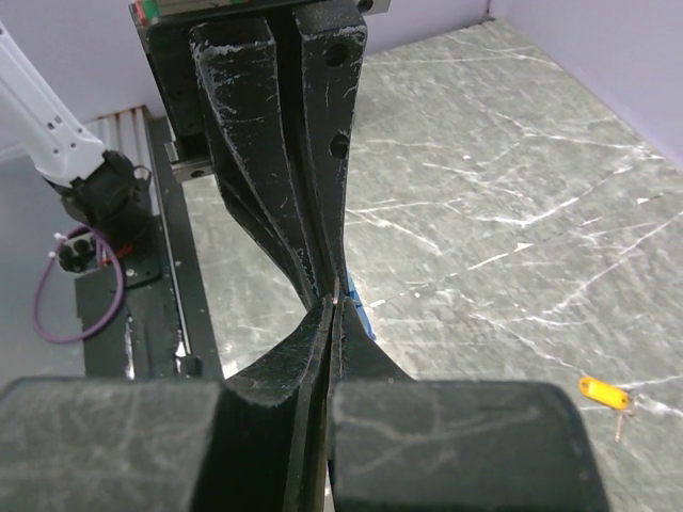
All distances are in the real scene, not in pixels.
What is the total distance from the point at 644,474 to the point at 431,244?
1.099ft

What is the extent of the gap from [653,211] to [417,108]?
39.3 cm

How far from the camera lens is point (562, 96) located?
2.373 feet

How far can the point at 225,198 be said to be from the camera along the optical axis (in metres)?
0.190

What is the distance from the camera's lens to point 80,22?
2.113ft

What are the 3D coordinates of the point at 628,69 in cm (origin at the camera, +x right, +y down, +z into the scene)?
(44.2, -29.2, 65.8)

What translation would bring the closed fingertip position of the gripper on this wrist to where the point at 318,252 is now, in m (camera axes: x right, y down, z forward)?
(-0.007, -0.019, 0.017)

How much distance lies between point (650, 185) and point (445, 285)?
0.353m

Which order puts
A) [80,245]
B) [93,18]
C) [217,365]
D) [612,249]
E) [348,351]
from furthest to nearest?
[93,18] > [80,245] > [612,249] > [217,365] > [348,351]

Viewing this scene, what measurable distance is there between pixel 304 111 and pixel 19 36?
29.52 inches

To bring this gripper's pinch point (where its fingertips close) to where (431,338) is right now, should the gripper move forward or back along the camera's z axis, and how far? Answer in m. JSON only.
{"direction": "forward", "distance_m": 0.352}

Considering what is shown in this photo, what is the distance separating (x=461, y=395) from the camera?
0.033 m

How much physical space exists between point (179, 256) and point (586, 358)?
0.539 m

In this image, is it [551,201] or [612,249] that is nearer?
[612,249]

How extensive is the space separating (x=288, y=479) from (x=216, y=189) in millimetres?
643

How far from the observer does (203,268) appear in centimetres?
57.9

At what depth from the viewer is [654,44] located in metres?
0.607

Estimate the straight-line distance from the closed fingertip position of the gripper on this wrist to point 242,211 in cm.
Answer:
7.0

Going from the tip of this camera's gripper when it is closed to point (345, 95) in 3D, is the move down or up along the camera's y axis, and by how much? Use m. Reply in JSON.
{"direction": "up", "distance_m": 0.070}

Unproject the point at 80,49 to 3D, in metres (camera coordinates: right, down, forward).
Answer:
(-0.435, -0.331, 0.672)

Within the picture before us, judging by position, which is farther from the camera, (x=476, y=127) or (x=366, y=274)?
(x=476, y=127)

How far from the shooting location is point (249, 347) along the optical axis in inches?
20.15

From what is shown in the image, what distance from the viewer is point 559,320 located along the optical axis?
19.83 inches

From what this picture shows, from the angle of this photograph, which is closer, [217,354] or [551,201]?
[217,354]

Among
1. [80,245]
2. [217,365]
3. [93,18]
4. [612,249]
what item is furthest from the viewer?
[93,18]

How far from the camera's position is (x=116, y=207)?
1.761 ft

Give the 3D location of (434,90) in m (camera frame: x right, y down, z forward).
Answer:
(0.155, -0.296, 0.756)
